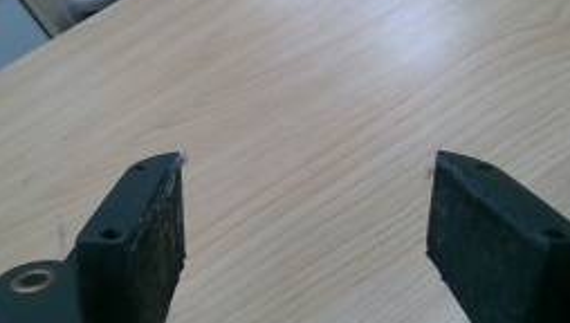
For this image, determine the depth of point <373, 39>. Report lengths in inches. The depth is 12.7 in.
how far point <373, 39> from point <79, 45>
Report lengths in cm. Approximately 29.1 cm.
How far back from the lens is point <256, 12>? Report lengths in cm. Maybe 39.1 cm.
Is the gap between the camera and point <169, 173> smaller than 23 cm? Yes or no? Yes
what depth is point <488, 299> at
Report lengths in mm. Close to 85 mm.
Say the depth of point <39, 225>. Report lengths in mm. Point <39, 225> sits about 304 mm away.
